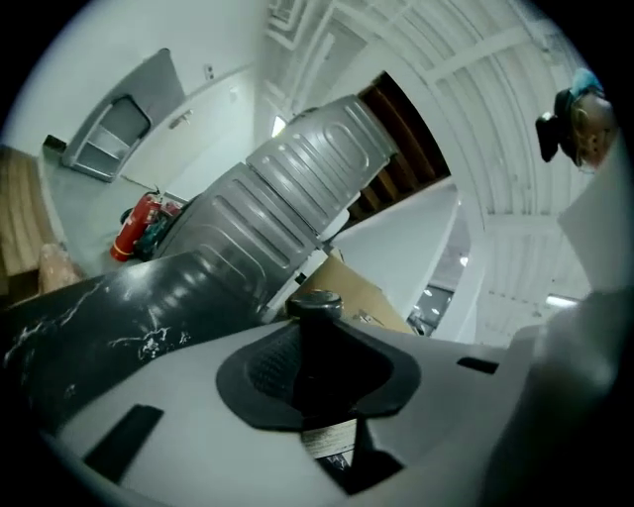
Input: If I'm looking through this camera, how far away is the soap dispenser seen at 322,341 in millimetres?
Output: 95
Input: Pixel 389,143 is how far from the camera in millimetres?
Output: 800
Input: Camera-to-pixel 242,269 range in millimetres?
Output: 575
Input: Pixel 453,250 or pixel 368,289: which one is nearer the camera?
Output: pixel 368,289
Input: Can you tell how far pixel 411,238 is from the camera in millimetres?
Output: 1348
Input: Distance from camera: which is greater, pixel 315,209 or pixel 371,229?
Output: pixel 371,229
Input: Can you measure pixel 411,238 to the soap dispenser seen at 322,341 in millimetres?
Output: 1594
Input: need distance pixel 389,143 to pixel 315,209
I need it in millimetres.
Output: 723
